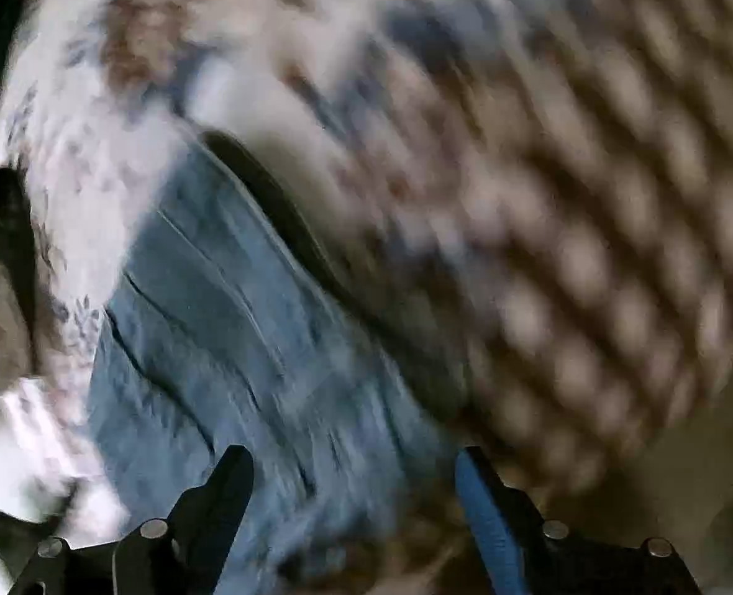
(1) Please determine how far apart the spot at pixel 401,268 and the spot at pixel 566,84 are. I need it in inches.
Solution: 5.1
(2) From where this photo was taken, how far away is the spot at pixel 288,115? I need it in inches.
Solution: 8.2
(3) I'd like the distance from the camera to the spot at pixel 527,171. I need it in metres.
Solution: 0.161
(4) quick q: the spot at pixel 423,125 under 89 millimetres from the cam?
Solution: No
